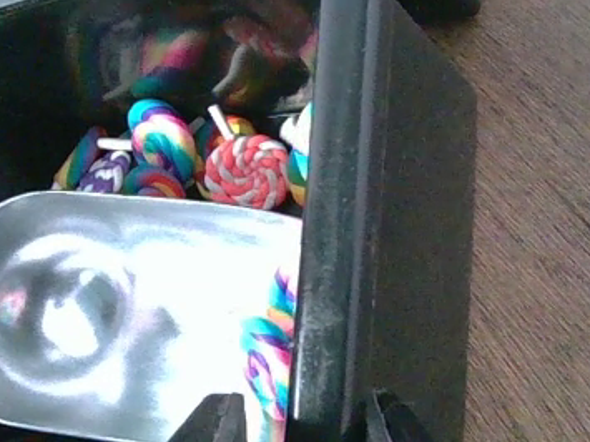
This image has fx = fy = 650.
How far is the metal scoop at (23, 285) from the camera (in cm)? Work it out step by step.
Real span ≈ 5.7 cm
Edges: (12, 424), (31, 193)
Span in the image = sqrt((31 - 12)^2 + (424 - 193)^2) = 232 px
Distance from the camera = focal length * real span / span in the image = 650 * 5.7 / 232 = 16.0 cm
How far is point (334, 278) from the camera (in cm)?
8.7
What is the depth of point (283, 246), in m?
0.149
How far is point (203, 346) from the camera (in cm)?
15.0
